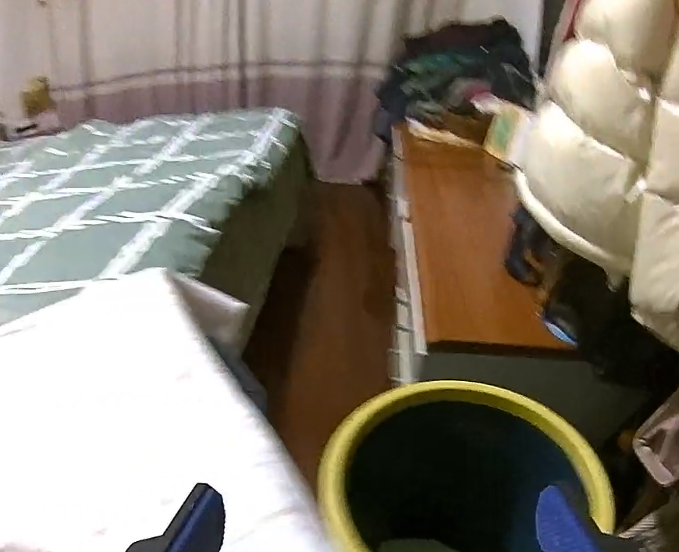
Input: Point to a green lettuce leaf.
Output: No green lettuce leaf in view
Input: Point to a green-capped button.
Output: Can't see any green-capped button
Input: Give the pixel coordinates of a wooden cabinet.
Output: column 458, row 261
Input: Locate the green-quilted bed and estimate the distance from the camera (cm).
Output: column 29, row 222, 114.5 centimeters
Input: Give me the range from the camera to the spot at column 179, row 428.
Output: Roughly 31.1 centimeters
